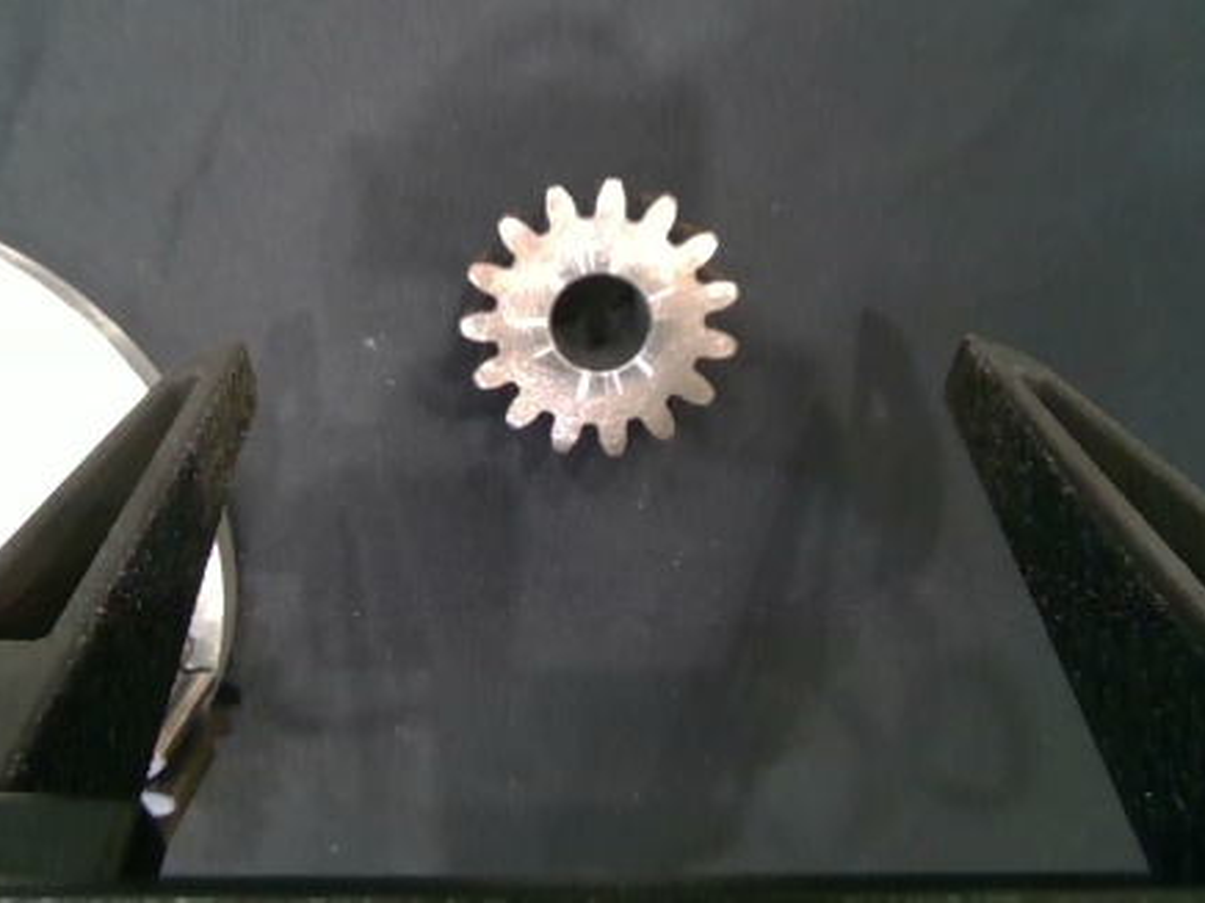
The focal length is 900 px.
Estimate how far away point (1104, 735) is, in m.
0.092
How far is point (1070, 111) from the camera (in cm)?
14.9
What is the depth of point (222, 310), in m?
0.162
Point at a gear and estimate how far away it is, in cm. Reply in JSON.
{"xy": [612, 374], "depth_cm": 13.7}
